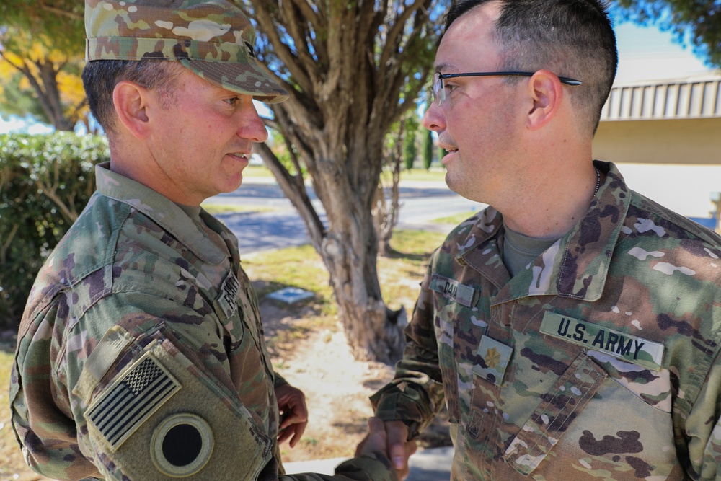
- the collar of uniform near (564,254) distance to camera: 65.3 cm
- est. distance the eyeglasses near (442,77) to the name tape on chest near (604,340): 31.0 cm
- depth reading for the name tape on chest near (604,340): 61.6 cm
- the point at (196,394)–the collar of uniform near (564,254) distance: 37.6 cm
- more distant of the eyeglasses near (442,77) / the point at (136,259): the eyeglasses near (442,77)
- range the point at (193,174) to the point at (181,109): 6.8 cm
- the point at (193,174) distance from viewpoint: 67.4 cm
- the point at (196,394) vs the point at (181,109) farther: the point at (181,109)
